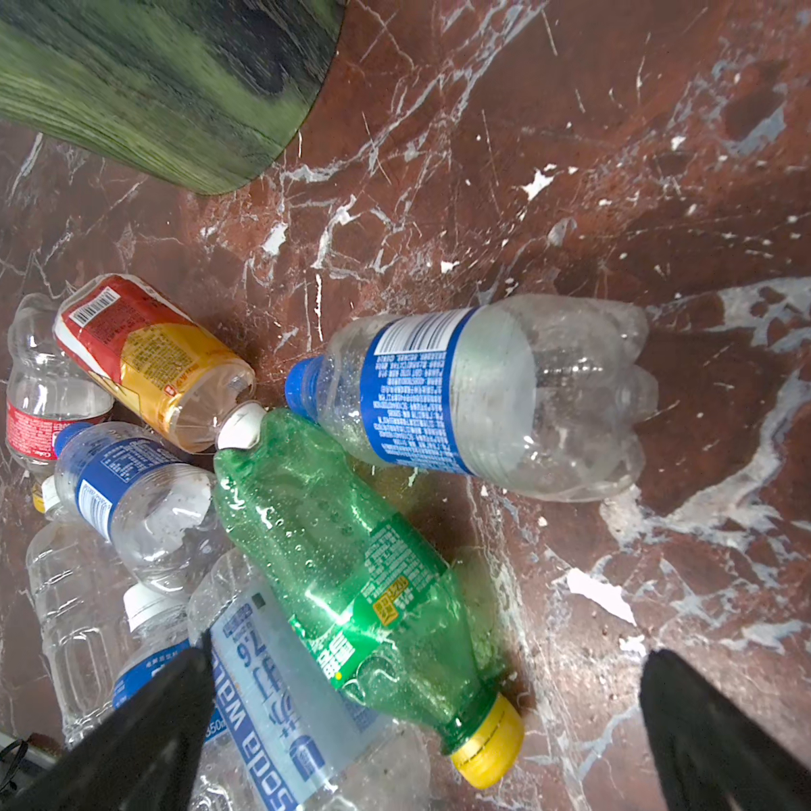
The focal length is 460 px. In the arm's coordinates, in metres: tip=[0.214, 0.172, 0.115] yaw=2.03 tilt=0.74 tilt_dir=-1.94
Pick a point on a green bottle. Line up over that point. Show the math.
Green bottle: pixel (363, 584)
Where the gripper would land: (556, 553)
Offset right in the picture ≈ -0.058 m
Offset up in the picture ≈ -0.006 m
Picture right, in the arm's axes = (cos(yaw), sin(yaw)) = (cos(2.03), sin(2.03)) = (-0.443, 0.896)
Picture up, in the arm's axes = (-sin(yaw), cos(yaw)) = (-0.896, -0.443)
Move = offset right × picture right + offset up × picture up = -0.058 × (-0.443, 0.896) + (-0.006) × (-0.896, -0.443) = (0.031, -0.049) m
Goal = tip + move = (0.214, 0.172) + (0.031, -0.049) = (0.245, 0.123) m
Distance to move = √(0.031² + (-0.049)²) = 0.058 m
Lined up before moving (within 0.02 m)? 0.058 ≥ 0.02, so no
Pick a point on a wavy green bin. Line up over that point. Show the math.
Wavy green bin: pixel (178, 86)
Where the gripper would land: (556, 553)
Offset right in the picture ≈ -0.157 m
Offset up in the picture ≈ 0.202 m
Picture right, in the arm's axes = (cos(yaw), sin(yaw)) = (cos(2.03), sin(2.03)) = (-0.443, 0.896)
Picture up, in the arm's axes = (-sin(yaw), cos(yaw)) = (-0.896, -0.443)
Move = offset right × picture right + offset up × picture up = -0.157 × (-0.443, 0.896) + 0.202 × (-0.896, -0.443) = (-0.111, -0.230) m
Goal = tip + move = (0.214, 0.172) + (-0.111, -0.230) = (0.103, -0.058) m
Distance to move = √((-0.111)² + (-0.230)²) = 0.255 m
Lined up before moving (within 0.02 m)? 0.255 ≥ 0.02, so no
